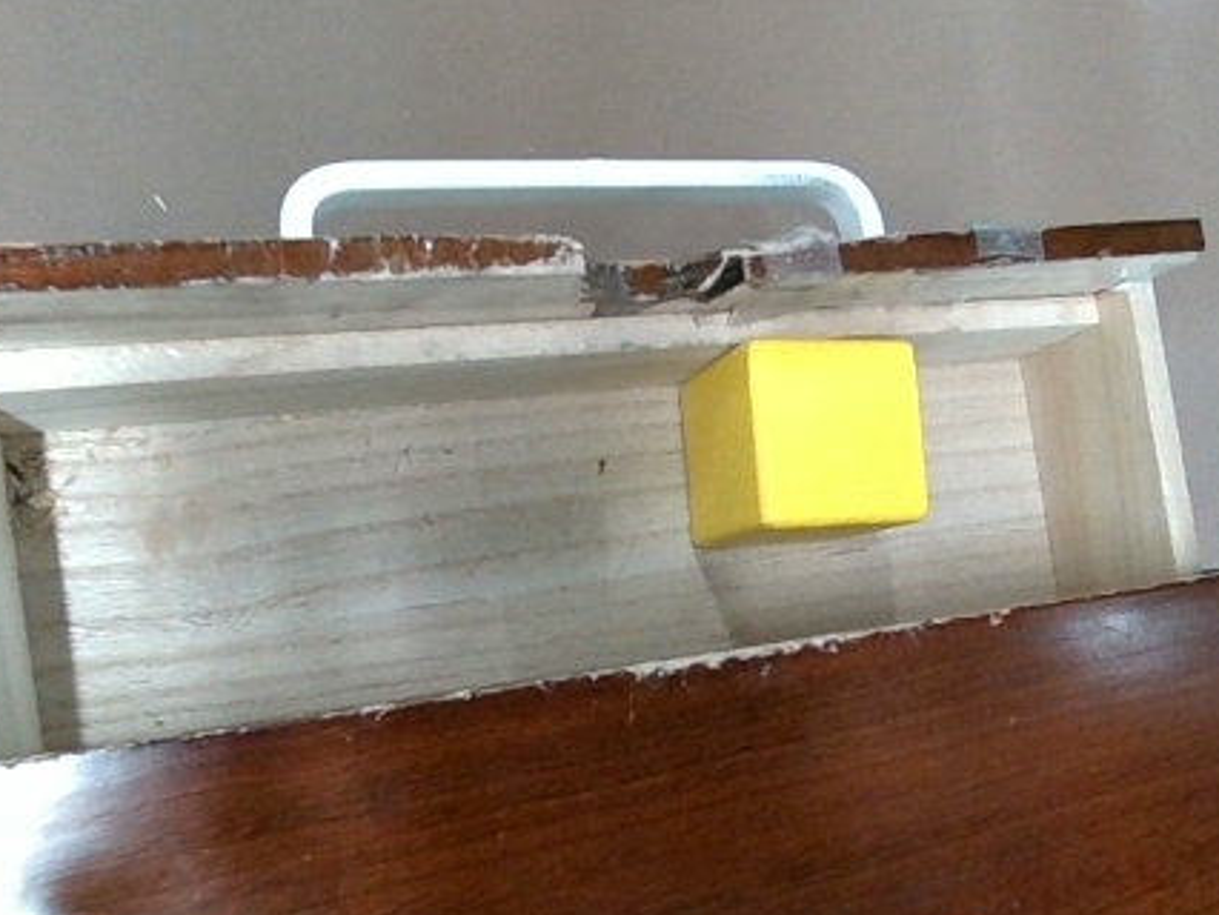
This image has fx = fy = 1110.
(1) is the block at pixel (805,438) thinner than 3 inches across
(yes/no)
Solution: yes
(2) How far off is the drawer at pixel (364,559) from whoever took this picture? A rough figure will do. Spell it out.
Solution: twelve inches
